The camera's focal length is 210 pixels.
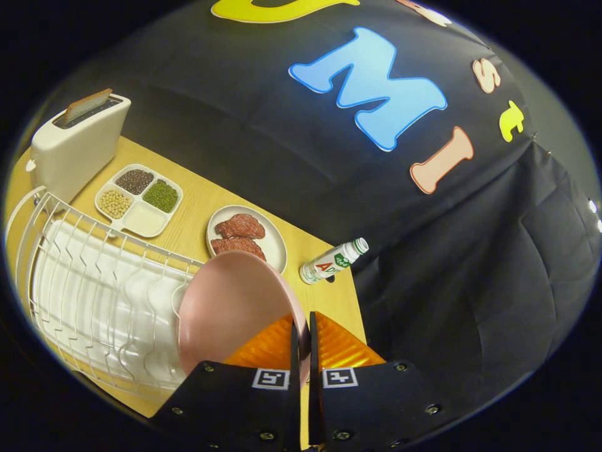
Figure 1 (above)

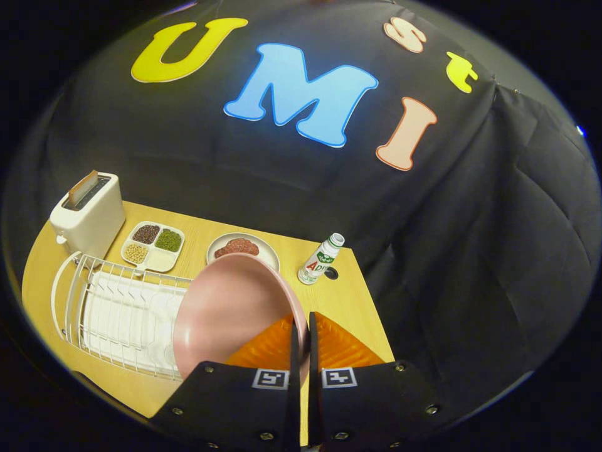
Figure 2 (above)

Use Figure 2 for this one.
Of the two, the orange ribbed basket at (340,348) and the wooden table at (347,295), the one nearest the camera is the orange ribbed basket.
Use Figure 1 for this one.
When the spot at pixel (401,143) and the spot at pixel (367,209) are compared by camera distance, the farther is the spot at pixel (367,209).
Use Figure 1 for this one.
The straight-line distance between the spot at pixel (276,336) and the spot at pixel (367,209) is 0.63 metres.
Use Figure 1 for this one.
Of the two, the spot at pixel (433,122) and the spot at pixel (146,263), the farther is the spot at pixel (433,122).
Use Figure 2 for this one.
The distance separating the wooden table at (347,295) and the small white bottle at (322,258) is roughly 0.20 metres.
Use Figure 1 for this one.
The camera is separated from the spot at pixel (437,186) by 0.60 metres.
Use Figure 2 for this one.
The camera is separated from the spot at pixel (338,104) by 0.45 metres.
